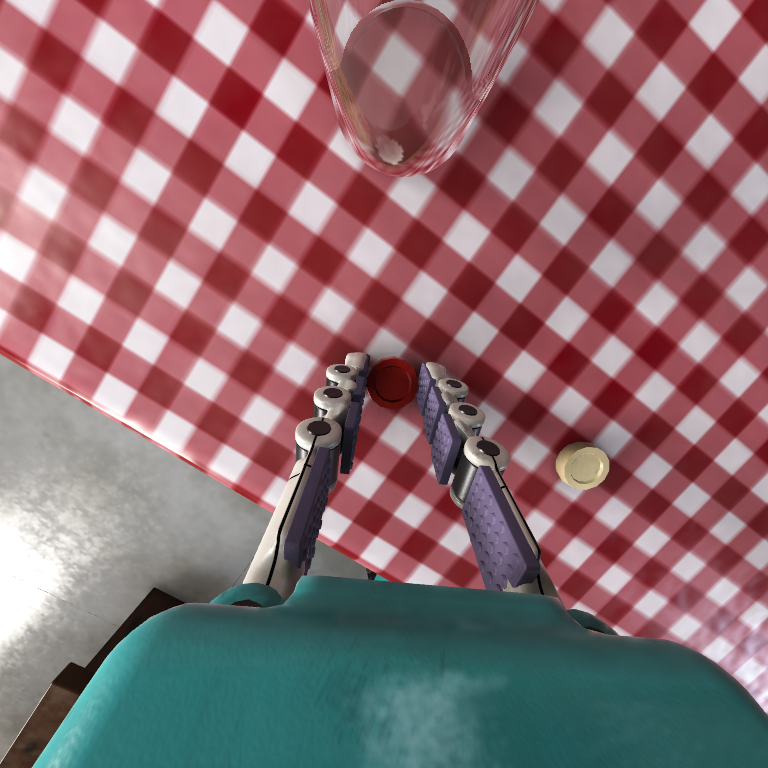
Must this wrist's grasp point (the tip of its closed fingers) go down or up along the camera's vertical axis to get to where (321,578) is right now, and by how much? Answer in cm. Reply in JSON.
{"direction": "down", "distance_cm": 2.7}

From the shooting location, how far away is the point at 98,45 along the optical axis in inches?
5.50

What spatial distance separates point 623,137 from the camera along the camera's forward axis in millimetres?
155

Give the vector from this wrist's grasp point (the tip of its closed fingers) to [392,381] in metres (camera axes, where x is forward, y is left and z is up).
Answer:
(0.015, 0.001, 0.005)

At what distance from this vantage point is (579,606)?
0.213 metres

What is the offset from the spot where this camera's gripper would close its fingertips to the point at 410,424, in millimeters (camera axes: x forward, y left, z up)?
(32, -12, -22)

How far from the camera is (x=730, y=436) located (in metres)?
0.191

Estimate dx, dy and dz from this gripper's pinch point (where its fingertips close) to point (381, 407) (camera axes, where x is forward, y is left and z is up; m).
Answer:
(0.030, 0.007, -0.011)

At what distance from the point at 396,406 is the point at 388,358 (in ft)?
0.093

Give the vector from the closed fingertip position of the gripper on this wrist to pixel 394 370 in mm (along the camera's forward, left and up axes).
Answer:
(14, -1, 11)

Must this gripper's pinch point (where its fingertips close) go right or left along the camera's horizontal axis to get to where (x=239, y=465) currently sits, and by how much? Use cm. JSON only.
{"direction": "left", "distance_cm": 9.9}

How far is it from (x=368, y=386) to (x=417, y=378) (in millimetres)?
29

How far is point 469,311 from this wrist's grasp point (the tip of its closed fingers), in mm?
69

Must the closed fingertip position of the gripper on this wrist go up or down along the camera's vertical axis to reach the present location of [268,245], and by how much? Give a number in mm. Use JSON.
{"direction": "up", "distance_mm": 82}

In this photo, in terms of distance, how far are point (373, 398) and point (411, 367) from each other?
0.028m

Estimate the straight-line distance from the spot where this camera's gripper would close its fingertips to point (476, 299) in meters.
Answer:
0.076

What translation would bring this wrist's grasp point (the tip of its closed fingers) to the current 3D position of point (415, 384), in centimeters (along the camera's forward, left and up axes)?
(1.4, -1.3, 0.3)

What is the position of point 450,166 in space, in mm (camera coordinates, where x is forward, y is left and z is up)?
(155, -36, 119)

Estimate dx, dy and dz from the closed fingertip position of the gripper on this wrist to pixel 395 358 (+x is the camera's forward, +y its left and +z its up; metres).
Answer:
(0.011, -0.001, 0.018)

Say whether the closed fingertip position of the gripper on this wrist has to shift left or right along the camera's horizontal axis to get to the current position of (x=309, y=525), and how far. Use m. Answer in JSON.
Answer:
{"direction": "left", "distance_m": 0.023}
